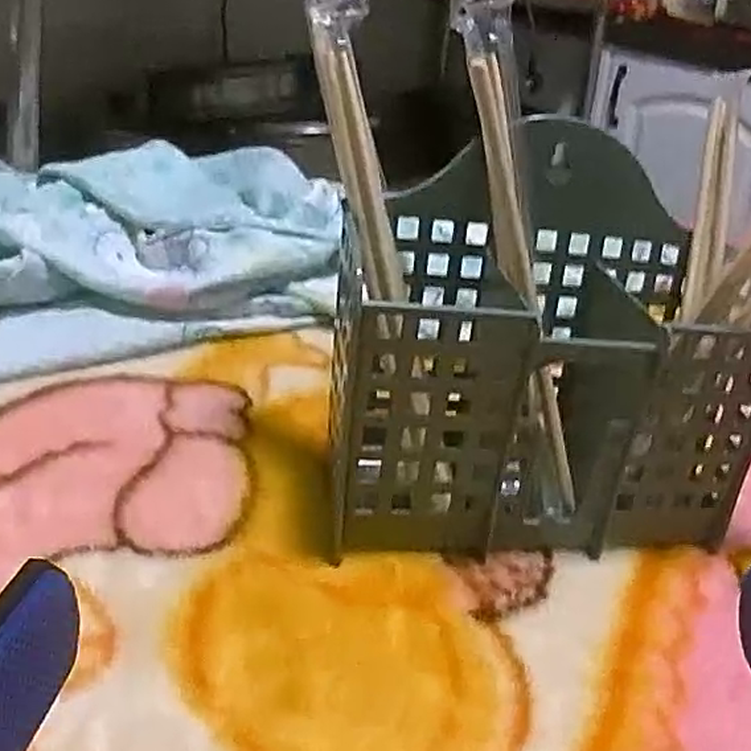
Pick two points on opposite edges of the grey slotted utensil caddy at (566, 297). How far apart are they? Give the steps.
True size ≈ 17.6 cm
Edges: (564, 547), (569, 119)
Size in pixels = √((569 - 564)² + (547 - 119)²) = 428 px
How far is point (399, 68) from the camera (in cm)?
162.2
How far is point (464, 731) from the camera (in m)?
0.24
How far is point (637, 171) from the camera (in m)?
0.33
